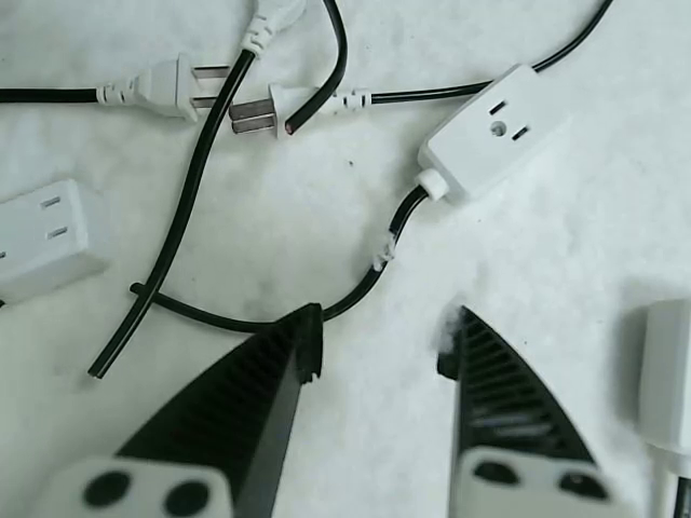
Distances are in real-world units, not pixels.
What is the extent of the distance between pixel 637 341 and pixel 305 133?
0.146 metres

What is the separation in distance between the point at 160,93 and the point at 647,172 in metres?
0.189

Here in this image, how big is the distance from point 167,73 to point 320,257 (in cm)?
9.0

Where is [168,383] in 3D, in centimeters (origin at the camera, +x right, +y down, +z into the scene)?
(-6.5, 4.4, 17.1)

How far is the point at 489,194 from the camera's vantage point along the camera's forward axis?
0.188m

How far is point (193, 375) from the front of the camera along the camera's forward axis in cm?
17.2

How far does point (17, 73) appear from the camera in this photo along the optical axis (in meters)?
0.198

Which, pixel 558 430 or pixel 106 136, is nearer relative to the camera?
pixel 558 430

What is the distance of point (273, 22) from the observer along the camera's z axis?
0.619ft

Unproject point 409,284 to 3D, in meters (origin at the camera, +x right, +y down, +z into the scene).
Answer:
(0.020, 0.009, 0.180)

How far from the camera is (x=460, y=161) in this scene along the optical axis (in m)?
0.171

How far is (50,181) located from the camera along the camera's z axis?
188mm

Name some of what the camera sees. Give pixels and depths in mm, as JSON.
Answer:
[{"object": "plug", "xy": [162, 89], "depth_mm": 183}, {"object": "white socket block", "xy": [43, 243], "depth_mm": 166}]

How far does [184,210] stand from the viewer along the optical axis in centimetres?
17.6

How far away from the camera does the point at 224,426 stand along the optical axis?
91 millimetres

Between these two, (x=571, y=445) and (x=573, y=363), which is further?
(x=573, y=363)

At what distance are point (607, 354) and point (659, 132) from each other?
0.092 m

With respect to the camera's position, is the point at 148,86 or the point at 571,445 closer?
the point at 571,445
